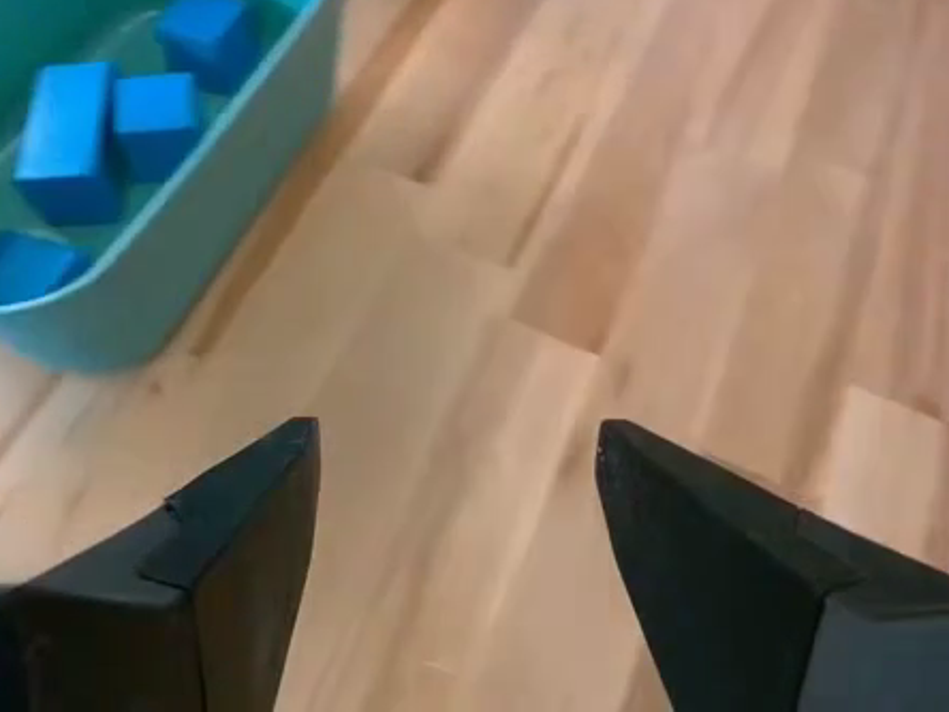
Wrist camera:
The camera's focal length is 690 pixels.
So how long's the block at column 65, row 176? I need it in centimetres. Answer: 6.6 centimeters
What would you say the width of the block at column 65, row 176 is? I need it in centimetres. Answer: 3.3 centimeters
